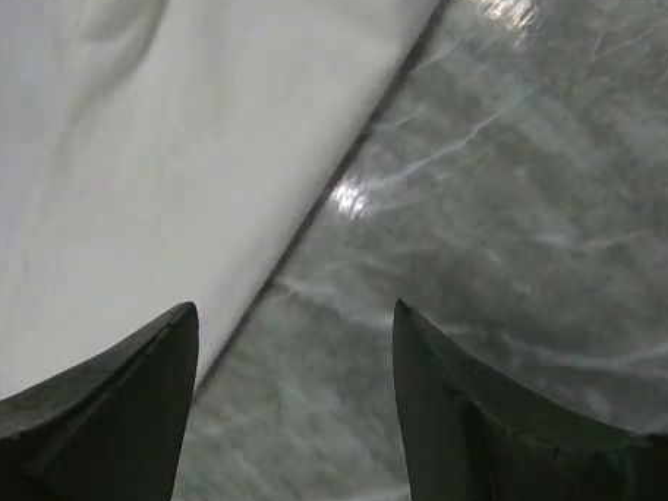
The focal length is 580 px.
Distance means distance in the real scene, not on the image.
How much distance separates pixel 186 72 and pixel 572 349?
14.9 cm

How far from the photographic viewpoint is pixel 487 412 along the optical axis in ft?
0.262

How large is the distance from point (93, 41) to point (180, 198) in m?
0.065

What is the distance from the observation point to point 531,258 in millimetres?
167

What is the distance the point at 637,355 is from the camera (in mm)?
162

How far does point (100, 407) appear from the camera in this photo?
82 millimetres

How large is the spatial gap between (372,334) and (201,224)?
7.3cm

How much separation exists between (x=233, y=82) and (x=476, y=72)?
76 mm

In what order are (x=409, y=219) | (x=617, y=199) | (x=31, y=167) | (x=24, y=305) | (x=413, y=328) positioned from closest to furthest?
1. (x=413, y=328)
2. (x=617, y=199)
3. (x=409, y=219)
4. (x=31, y=167)
5. (x=24, y=305)

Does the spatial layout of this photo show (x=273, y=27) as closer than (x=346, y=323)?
Yes

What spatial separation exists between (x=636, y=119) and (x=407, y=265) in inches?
2.93

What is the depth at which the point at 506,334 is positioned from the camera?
0.175 m

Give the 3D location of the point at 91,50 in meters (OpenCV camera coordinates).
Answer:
(-0.088, -0.073, 0.205)

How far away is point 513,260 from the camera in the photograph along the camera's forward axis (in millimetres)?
169

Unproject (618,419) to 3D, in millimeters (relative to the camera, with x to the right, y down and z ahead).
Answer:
(82, 49, 168)

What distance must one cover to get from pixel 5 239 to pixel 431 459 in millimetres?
230

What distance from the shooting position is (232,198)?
198 millimetres

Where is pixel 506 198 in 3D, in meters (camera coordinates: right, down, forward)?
(0.049, -0.015, 0.166)

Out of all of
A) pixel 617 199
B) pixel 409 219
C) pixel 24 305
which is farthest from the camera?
pixel 24 305

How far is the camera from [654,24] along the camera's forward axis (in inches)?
5.60

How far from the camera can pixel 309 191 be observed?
0.185 meters

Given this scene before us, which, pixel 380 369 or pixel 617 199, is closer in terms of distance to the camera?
pixel 617 199
